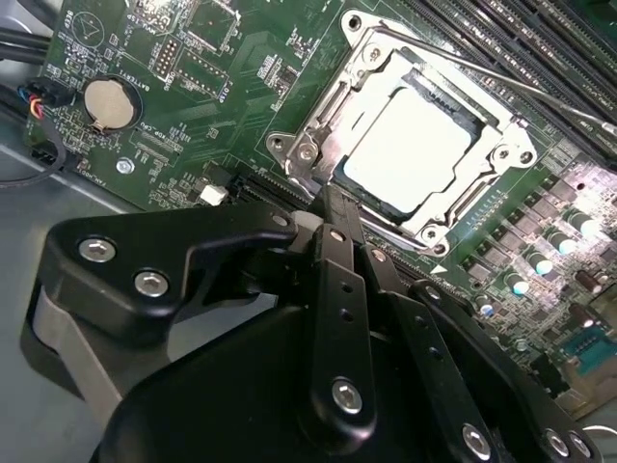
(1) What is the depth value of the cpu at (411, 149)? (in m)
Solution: 0.160 m
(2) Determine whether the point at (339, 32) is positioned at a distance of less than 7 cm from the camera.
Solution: no
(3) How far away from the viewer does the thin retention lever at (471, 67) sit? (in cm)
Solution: 15.1 cm
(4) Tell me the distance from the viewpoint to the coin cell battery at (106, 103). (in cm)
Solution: 15.6 cm
